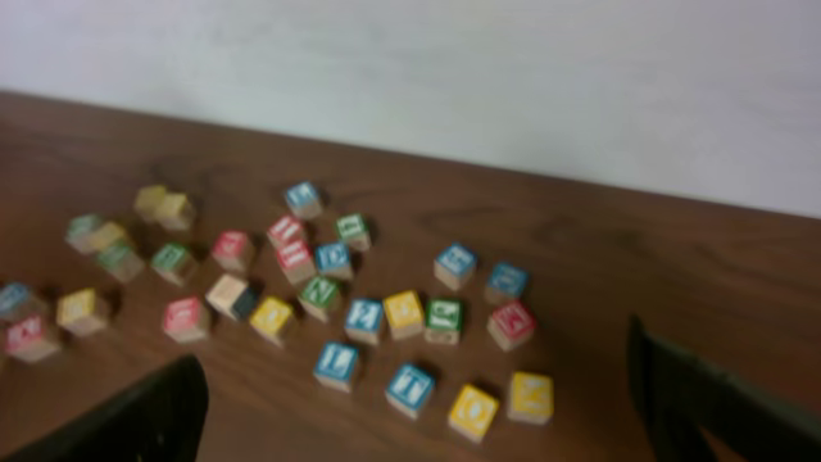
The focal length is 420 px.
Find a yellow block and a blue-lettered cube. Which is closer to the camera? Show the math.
Yellow block: at (403, 307), depth ≈ 39.3 cm
Blue-lettered cube: at (408, 392), depth ≈ 34.6 cm
Compare the depths: 34.6 < 39.3
Answer: blue-lettered cube
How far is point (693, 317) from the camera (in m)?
0.399
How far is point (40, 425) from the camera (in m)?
0.379
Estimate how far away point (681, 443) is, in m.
0.081
